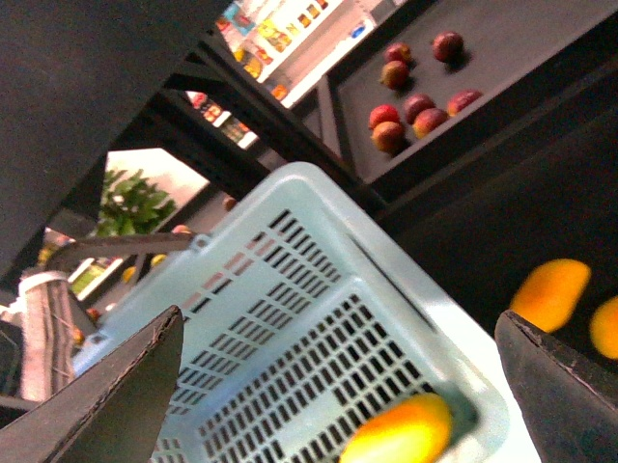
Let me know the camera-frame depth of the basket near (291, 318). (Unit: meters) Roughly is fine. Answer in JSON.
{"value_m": 0.49}
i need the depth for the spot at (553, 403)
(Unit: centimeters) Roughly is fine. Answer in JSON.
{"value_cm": 8}
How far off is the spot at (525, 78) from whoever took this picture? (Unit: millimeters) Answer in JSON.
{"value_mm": 626}
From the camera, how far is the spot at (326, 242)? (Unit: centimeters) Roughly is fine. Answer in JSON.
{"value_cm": 43}
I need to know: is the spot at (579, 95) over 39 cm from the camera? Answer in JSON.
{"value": true}
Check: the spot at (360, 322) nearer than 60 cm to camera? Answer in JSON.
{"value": true}
